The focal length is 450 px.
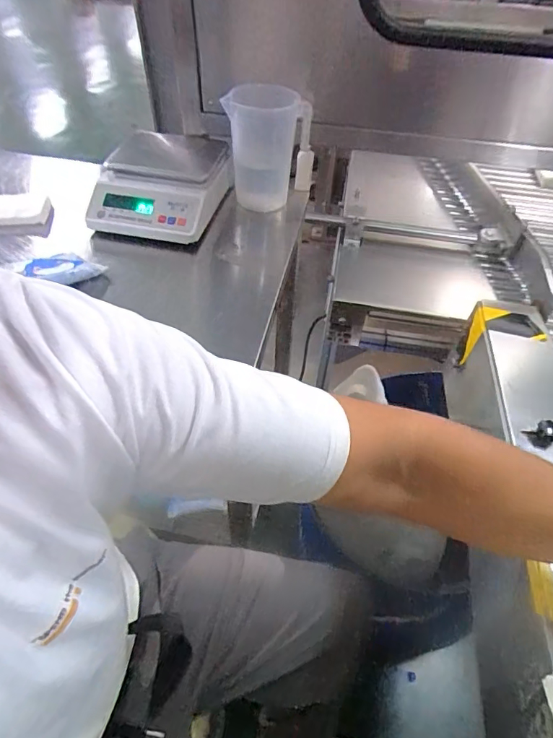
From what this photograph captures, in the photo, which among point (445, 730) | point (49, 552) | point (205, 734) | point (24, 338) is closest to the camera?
point (24, 338)

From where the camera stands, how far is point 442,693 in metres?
1.03

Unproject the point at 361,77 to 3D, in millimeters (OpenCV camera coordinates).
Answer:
(134, -460, 710)

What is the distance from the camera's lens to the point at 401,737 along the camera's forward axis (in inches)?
37.29

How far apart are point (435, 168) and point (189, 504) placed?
0.93 metres

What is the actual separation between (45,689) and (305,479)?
197mm

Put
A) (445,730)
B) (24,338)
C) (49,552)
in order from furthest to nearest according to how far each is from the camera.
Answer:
(445,730) > (49,552) > (24,338)

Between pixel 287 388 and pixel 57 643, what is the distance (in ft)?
0.66

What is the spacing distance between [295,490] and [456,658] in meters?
1.11

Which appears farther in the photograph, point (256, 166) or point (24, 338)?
point (256, 166)

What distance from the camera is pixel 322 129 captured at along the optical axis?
29.78 inches

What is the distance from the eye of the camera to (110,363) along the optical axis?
0.729 feet

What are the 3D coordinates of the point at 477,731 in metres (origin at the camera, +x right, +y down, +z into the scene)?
(0.423, 0.762, 0.946)

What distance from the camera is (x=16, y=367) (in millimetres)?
200

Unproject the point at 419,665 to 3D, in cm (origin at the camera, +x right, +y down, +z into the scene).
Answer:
(34.8, 72.4, 109.8)

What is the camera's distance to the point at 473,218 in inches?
33.96

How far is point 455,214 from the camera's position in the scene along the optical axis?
34.66 inches

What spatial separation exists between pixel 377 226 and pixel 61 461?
2.280ft

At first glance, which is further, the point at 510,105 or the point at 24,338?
the point at 510,105

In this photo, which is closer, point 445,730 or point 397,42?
point 397,42

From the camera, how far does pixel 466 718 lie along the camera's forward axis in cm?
97.5

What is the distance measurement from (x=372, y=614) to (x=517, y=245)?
724 mm

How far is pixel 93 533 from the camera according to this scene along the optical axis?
0.25 metres
